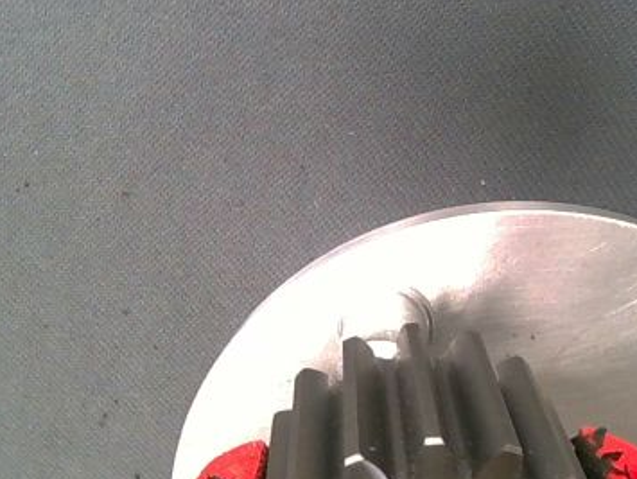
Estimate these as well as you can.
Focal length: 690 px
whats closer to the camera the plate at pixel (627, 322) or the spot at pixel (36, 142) The plate at pixel (627, 322).
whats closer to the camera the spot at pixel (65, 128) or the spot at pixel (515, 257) The spot at pixel (515, 257).
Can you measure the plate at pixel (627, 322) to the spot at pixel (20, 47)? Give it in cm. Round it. Roughly 12 cm.
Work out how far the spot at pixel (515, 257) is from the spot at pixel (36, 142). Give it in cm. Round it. Roughly 9 cm.
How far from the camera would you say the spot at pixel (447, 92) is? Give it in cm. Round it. Roughly 12 cm.
